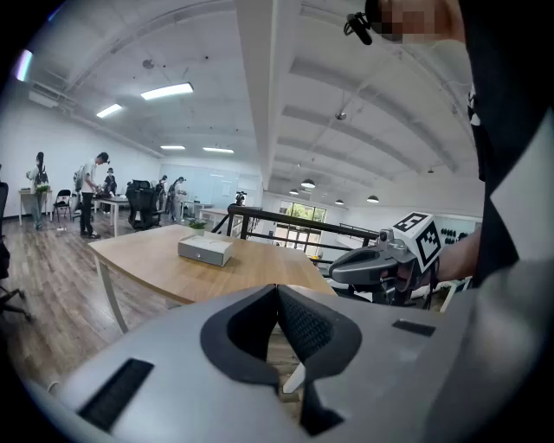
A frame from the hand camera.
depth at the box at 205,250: 0.56 m
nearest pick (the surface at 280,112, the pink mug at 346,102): not in this picture
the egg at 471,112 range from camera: no egg in view
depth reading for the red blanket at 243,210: can't see any red blanket
